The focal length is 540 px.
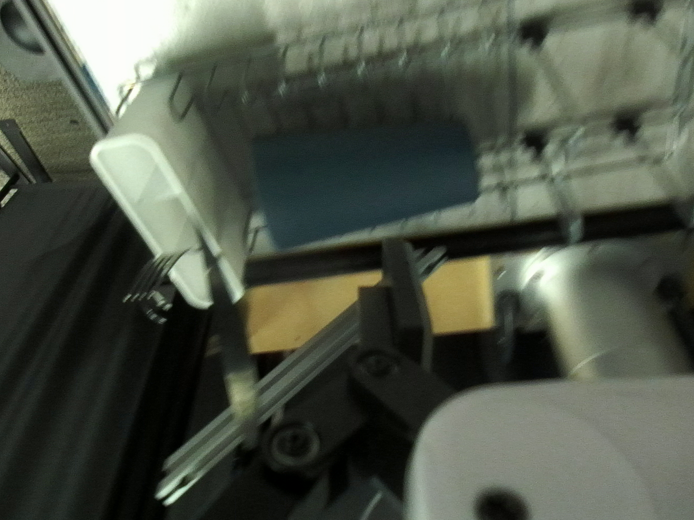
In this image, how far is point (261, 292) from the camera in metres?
0.570

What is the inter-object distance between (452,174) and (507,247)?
15.5 centimetres

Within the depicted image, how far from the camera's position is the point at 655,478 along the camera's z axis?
0.069m

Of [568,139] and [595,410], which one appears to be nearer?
[595,410]

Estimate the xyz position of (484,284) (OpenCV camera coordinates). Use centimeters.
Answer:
(13.8, 2.4, 54.2)

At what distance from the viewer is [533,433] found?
76 mm

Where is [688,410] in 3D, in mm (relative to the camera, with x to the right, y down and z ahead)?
(50, 22, 78)

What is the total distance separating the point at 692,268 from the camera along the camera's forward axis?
516mm

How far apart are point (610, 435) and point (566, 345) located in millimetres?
427

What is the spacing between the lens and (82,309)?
1.098m

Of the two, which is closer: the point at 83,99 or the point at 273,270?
the point at 83,99

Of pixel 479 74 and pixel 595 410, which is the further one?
pixel 479 74

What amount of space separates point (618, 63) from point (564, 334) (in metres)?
0.226

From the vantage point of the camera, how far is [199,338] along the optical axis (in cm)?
49.5

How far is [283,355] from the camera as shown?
64.4 centimetres

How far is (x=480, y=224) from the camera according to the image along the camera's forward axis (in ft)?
1.615

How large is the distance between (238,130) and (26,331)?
888 millimetres

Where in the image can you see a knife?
(227,323)
